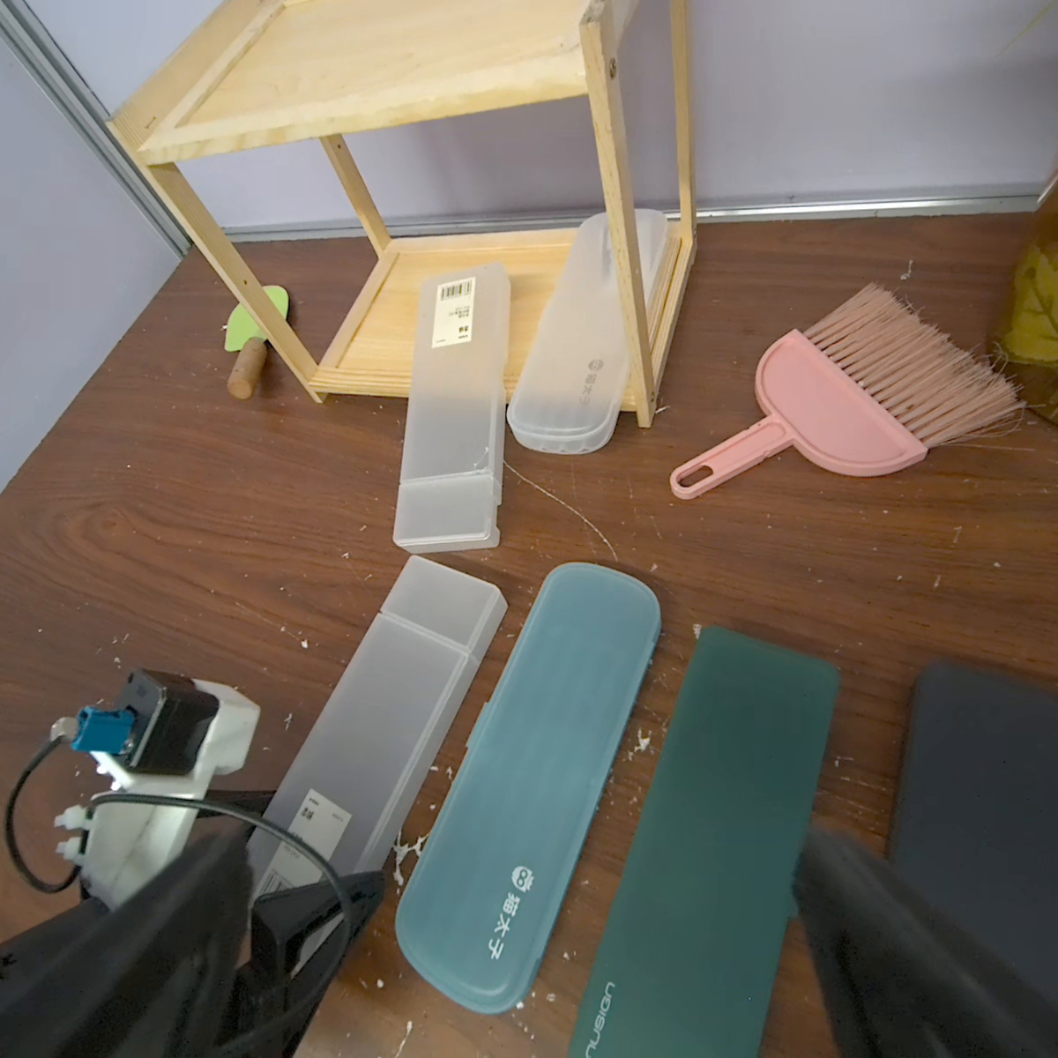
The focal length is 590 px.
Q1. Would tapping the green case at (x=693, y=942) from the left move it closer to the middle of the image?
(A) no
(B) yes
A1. A

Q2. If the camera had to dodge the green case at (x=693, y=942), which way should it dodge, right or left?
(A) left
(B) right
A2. A

